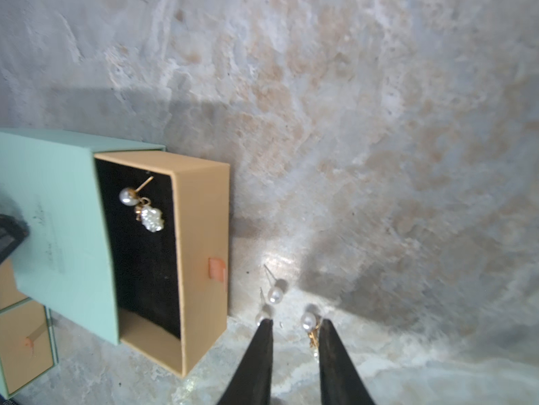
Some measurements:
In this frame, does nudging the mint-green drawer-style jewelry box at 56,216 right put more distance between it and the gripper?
no
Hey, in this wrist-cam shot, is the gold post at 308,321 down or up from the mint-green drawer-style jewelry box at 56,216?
down
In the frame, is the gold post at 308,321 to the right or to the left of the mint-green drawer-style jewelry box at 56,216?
right
